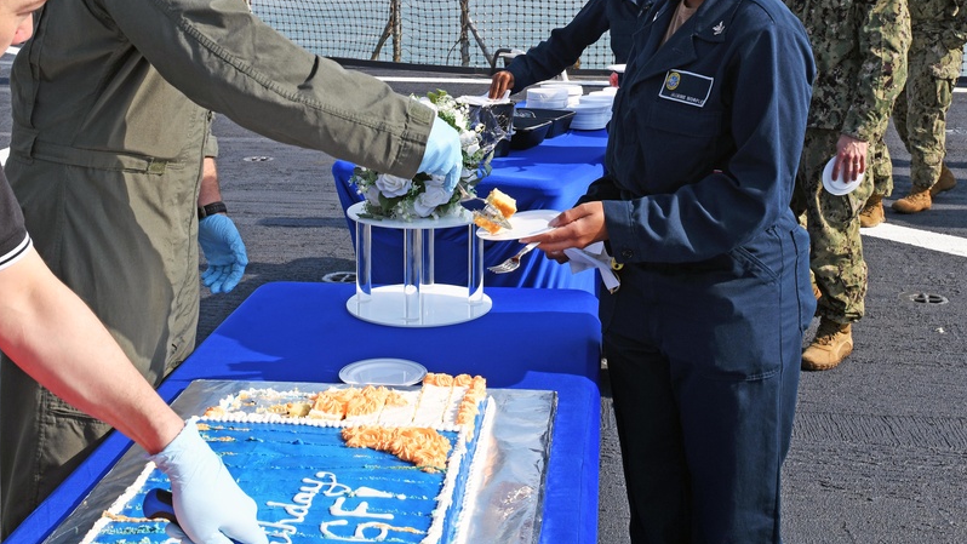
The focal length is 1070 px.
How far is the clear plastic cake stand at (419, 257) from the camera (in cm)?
246.9
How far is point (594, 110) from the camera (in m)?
4.816
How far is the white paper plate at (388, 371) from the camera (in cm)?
204.7
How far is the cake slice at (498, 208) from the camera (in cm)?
232.8
